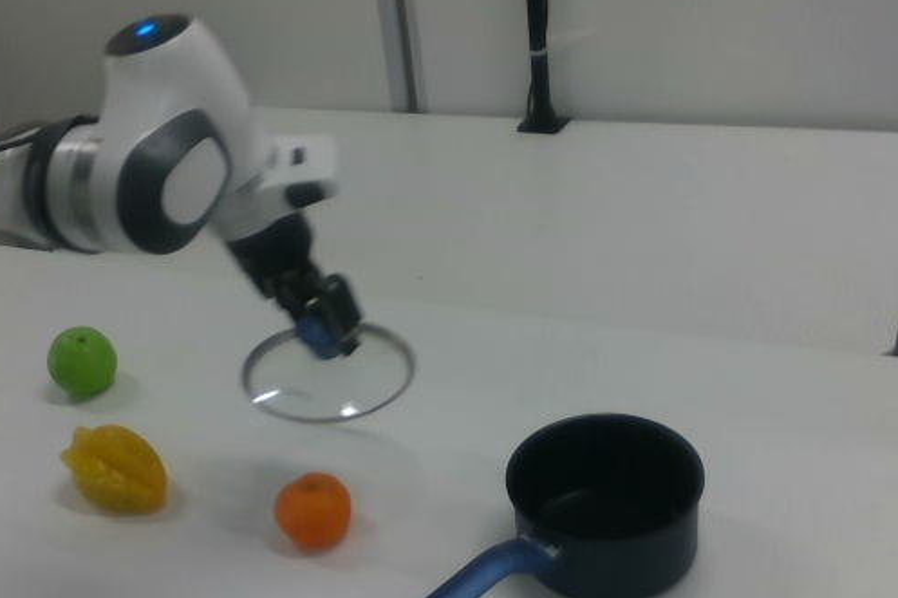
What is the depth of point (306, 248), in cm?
95.1
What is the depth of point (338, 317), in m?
0.966
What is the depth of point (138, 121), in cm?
78.7
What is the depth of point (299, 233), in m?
0.940
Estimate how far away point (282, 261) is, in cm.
94.0
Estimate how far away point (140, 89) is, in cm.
79.1
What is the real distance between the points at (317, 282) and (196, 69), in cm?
22.3
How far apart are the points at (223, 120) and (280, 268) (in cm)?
15.4
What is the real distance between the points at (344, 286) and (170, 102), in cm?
23.2
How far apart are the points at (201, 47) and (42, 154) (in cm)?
14.3
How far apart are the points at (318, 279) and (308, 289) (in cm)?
1.7
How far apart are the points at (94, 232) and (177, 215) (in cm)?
6.3
